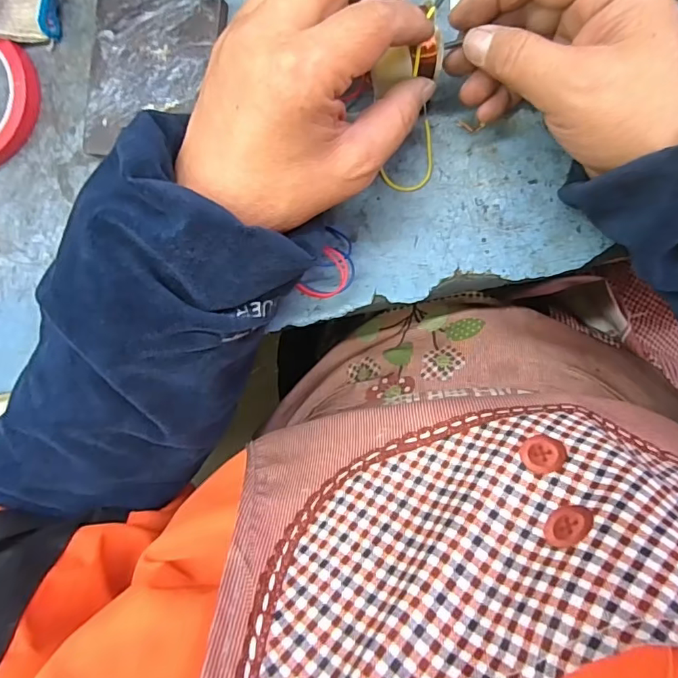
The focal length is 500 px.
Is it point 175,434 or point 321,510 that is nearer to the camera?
point 321,510

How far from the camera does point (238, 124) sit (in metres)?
0.204

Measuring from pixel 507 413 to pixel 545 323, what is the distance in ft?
0.517

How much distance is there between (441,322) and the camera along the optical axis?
35.8 centimetres

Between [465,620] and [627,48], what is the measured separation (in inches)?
8.79

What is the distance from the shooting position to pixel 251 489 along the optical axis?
25.1cm

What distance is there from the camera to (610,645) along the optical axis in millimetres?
136

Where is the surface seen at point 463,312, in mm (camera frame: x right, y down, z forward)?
(92, -21, 356)

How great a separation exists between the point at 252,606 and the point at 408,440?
8.3cm

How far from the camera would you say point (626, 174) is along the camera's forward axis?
7.90 inches

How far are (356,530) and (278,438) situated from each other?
9.0 cm

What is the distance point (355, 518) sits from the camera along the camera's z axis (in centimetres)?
21.1

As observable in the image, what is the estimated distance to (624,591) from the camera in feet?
0.476

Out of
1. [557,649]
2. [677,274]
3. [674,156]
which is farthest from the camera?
[677,274]

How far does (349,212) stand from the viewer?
1.011 ft

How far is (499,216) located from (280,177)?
0.144 metres

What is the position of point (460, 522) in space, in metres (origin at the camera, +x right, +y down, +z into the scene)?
(0.045, 0.063, 0.187)

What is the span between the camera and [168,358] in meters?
0.252

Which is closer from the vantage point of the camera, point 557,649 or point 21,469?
point 557,649

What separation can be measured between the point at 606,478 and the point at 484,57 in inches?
7.60

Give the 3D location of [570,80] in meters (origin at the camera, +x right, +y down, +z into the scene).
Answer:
(0.100, -0.112, 0.193)

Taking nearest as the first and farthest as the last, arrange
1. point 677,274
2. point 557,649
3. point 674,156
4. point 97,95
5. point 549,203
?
point 557,649 < point 674,156 < point 677,274 < point 549,203 < point 97,95
